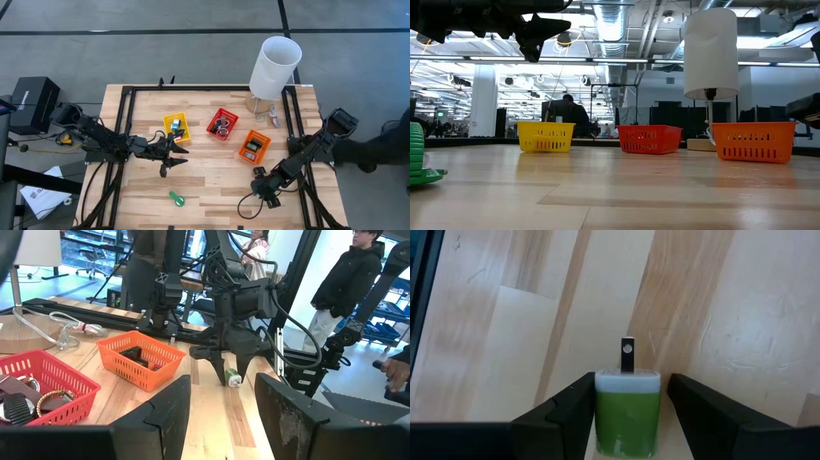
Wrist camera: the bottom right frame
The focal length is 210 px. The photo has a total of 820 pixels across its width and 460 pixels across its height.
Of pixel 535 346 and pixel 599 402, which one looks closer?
pixel 599 402

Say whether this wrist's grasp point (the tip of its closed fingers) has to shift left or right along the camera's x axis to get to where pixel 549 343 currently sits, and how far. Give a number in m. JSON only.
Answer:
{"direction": "left", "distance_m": 0.044}

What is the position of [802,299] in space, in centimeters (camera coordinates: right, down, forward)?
(7.8, -1.9, 8.6)

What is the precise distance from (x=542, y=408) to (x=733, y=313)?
86 mm

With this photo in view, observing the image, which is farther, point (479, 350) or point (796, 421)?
point (479, 350)

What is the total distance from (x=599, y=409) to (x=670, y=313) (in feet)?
0.173

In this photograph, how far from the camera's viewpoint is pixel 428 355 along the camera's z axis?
12.2 cm

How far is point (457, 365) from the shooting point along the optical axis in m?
0.118

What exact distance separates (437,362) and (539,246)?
0.297 feet

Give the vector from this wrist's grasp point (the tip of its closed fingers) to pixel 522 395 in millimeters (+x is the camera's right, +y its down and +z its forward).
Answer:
(-59, 8, 2)

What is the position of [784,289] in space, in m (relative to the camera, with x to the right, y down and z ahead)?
(0.071, -0.024, 0.087)

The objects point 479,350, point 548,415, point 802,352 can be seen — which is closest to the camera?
point 548,415

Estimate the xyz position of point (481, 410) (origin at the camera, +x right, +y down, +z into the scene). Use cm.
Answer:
(-7.5, 3.7, 11.7)

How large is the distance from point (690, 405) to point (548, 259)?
0.096m

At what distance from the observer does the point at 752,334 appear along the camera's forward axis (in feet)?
0.293

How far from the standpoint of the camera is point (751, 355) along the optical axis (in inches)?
3.54

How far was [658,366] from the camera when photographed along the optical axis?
9.7cm

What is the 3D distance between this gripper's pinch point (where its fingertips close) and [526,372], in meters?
0.057

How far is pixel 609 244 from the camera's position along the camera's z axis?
0.100 metres

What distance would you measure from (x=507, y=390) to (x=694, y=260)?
114 millimetres

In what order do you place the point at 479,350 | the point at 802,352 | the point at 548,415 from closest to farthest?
the point at 548,415 < the point at 802,352 < the point at 479,350

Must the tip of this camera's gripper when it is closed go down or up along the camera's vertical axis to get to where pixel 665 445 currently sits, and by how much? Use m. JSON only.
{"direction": "down", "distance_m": 0.028}

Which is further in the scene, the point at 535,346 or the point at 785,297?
the point at 535,346

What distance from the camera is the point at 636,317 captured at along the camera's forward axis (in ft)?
0.323

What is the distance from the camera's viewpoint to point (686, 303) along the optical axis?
0.309 feet

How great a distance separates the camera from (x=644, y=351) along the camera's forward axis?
9.8 cm
